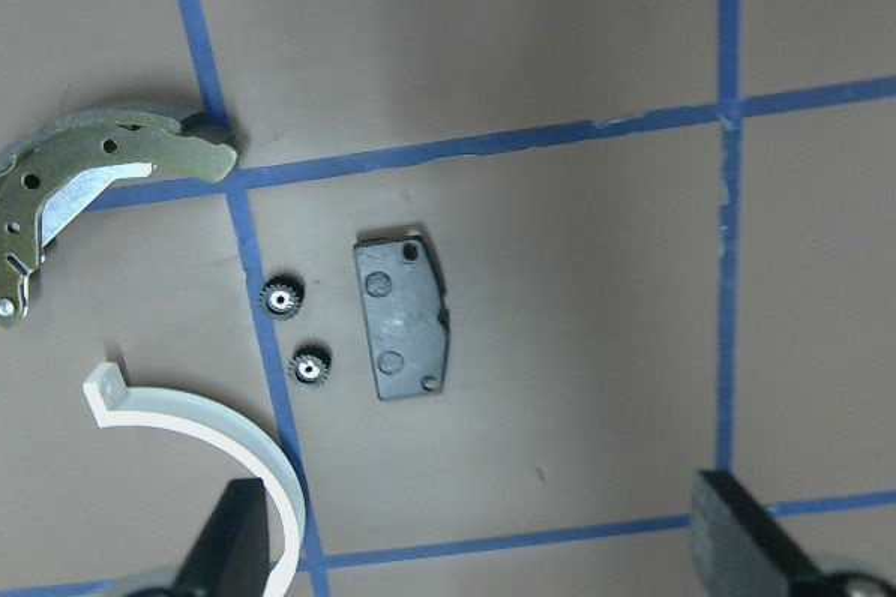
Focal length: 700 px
> What would it take, sideways and vertically, for the arm to point at the gear at (281,297)? Round it. Tell me briefly.
Go 8 centimetres to the left and 1 centimetre up.
> How much more forward travel do the fingers need to be level with the gear at (281,297)? Round it. Tell me briefly.
That'd be 20 centimetres.
